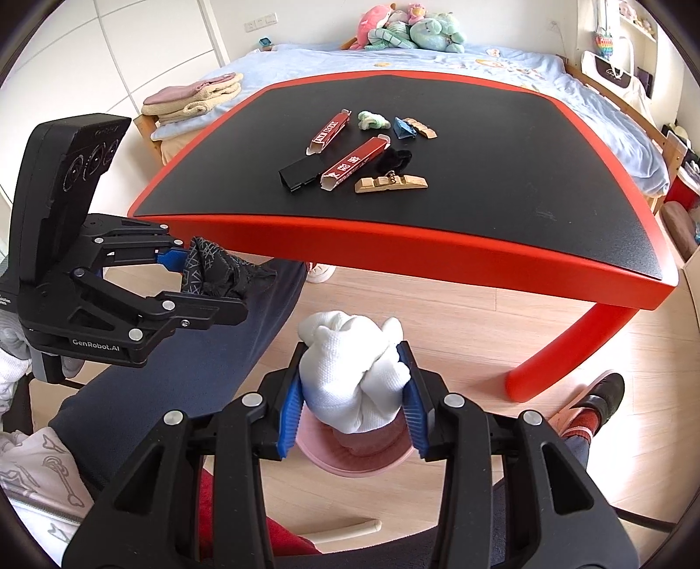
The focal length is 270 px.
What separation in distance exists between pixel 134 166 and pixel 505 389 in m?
1.88

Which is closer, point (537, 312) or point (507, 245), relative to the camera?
point (507, 245)

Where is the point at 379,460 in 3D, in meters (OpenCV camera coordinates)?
(0.049, 0.292, 0.374)

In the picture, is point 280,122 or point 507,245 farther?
point 280,122

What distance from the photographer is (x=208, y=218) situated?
0.23 meters

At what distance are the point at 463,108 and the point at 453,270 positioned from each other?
10.98 inches

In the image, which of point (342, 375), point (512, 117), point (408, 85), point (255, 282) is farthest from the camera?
point (408, 85)

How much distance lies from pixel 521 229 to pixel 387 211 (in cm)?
10.5

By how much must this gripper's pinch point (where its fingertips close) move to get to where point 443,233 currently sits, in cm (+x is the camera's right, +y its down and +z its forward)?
(6.4, -7.2, 4.8)

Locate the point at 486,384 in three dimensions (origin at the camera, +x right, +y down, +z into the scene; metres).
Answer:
(0.315, 0.231, 0.533)

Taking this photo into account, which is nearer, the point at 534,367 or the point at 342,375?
the point at 342,375

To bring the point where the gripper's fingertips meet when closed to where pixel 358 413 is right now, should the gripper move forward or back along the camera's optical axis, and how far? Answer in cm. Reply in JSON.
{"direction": "back", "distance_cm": 2.9}

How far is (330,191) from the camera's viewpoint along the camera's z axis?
0.22m

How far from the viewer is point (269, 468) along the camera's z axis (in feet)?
1.63

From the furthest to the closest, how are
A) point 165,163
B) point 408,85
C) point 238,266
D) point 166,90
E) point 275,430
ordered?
point 165,163
point 166,90
point 408,85
point 238,266
point 275,430

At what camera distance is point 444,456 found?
0.211 feet

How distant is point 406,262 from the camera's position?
0.664 ft

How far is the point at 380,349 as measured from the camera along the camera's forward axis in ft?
0.33

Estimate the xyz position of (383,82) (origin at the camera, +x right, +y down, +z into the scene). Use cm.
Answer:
(6.4, -37.7, 40.1)

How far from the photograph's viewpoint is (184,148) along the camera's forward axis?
38.3 centimetres

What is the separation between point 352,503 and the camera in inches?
17.10

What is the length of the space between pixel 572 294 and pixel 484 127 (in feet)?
0.74

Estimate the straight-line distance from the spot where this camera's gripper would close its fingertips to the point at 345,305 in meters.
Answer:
0.58

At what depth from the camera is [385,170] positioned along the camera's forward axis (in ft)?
0.70

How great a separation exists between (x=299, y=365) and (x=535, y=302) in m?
0.75

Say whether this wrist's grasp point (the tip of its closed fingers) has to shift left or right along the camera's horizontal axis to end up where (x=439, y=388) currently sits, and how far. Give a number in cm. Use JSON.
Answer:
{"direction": "right", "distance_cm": 3.0}

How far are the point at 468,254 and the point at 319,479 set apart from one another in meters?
0.56
